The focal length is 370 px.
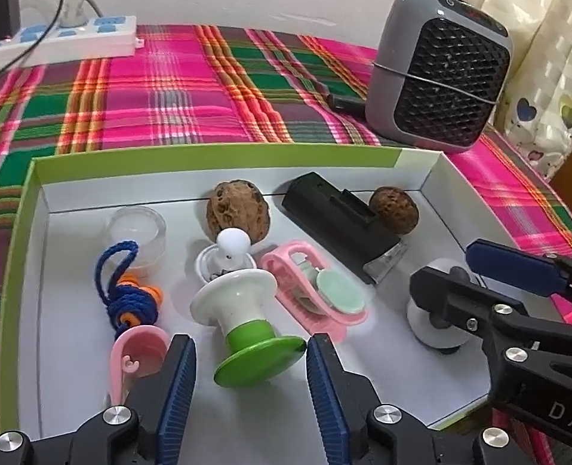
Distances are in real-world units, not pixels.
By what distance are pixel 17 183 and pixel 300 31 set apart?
0.495 m

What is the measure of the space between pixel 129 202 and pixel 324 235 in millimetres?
98

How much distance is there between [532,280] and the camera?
0.154 metres

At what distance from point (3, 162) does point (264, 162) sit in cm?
16.2

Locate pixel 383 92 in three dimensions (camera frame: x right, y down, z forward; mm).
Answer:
(75, -107, 261)

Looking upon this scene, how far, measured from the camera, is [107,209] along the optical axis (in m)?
0.168

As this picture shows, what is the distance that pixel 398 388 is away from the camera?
0.144 meters

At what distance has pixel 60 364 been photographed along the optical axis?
4.43 inches

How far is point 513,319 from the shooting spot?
10.8 cm

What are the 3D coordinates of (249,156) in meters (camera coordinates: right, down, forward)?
(-0.018, -0.038, 0.180)

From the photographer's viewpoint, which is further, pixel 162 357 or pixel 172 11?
pixel 172 11

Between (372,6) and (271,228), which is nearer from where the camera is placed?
(271,228)

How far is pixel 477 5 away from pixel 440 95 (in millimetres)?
477

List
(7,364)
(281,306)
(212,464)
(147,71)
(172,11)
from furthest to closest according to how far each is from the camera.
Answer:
(172,11)
(147,71)
(281,306)
(212,464)
(7,364)

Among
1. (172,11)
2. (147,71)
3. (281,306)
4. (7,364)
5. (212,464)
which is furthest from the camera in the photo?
(172,11)

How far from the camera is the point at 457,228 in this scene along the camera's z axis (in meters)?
0.222

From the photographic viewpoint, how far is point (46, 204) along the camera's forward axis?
150 mm

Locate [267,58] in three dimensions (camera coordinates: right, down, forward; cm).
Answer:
(-1.7, -19.0, 37.0)

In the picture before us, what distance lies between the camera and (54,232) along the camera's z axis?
15.1 cm

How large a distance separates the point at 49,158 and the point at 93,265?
5.3 centimetres

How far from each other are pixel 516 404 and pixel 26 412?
152 mm

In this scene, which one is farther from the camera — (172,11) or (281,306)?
(172,11)

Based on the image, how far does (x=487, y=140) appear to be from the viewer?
15.33 inches
